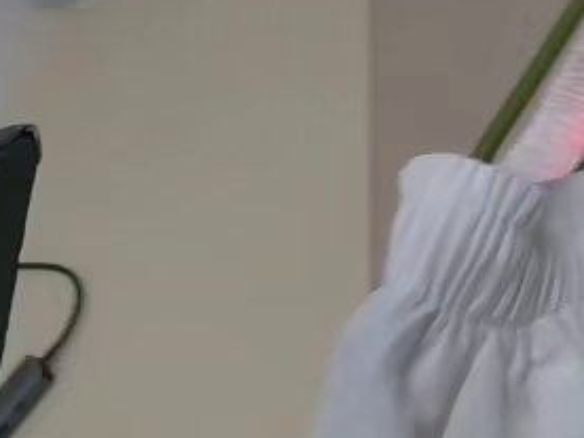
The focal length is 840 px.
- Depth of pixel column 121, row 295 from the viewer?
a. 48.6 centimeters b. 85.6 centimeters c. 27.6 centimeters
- a.
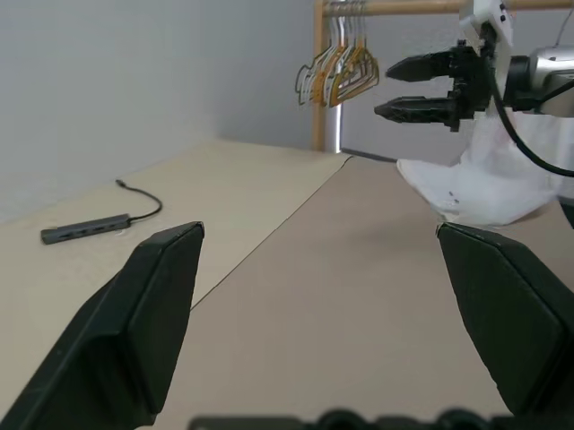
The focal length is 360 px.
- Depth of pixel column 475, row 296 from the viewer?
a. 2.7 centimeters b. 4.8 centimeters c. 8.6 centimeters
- c.
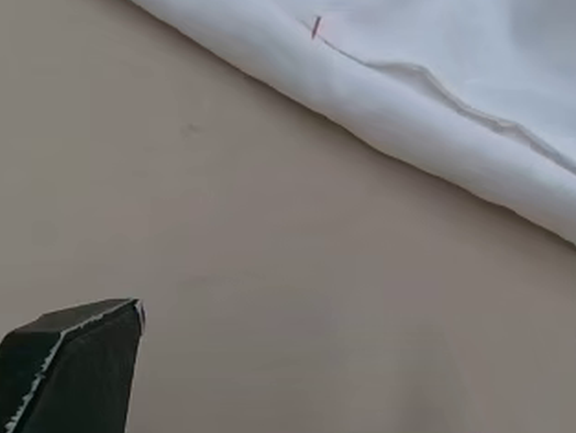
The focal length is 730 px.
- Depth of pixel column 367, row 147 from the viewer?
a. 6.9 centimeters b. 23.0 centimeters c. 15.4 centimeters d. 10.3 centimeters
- b.
